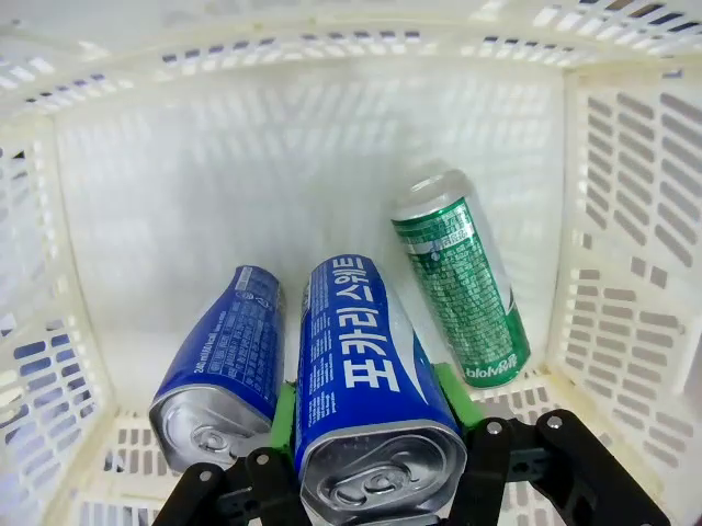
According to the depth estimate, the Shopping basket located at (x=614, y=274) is 8.3 in from the camera.
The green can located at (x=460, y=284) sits 8.5 in from the camera.
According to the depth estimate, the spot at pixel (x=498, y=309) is 8.8 in from the camera.
